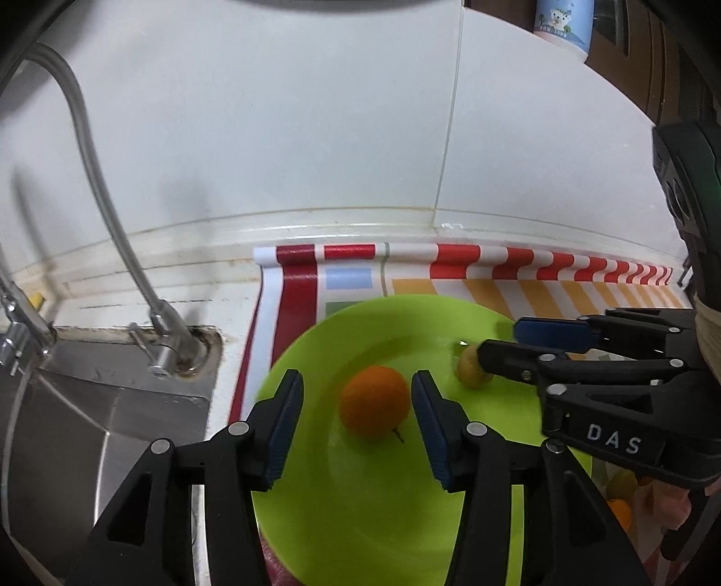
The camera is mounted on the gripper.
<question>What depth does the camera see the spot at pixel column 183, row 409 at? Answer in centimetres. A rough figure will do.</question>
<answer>The depth of the spot at pixel column 183, row 409 is 17 centimetres.</answer>
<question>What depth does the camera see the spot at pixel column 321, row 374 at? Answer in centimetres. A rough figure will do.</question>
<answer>The depth of the spot at pixel column 321, row 374 is 17 centimetres.</answer>
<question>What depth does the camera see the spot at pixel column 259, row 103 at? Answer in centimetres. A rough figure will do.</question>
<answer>The depth of the spot at pixel column 259, row 103 is 15 centimetres.</answer>
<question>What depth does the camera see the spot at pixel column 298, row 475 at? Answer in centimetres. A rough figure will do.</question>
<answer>The depth of the spot at pixel column 298, row 475 is 12 centimetres.</answer>
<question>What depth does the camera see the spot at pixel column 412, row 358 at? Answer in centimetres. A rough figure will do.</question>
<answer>The depth of the spot at pixel column 412, row 358 is 19 centimetres.</answer>
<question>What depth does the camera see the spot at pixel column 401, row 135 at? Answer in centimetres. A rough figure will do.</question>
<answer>The depth of the spot at pixel column 401, row 135 is 18 centimetres.</answer>
